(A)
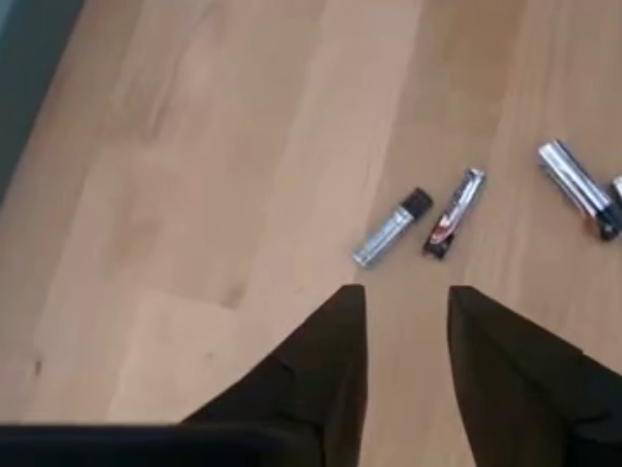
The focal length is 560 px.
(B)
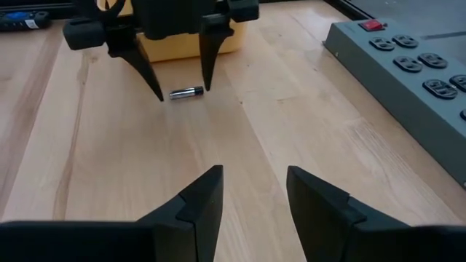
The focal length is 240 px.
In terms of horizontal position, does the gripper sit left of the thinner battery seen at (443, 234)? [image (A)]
Yes.
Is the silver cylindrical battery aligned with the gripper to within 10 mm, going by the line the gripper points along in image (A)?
No.
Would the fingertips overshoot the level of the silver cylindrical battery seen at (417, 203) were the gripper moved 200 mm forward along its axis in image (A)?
Yes.
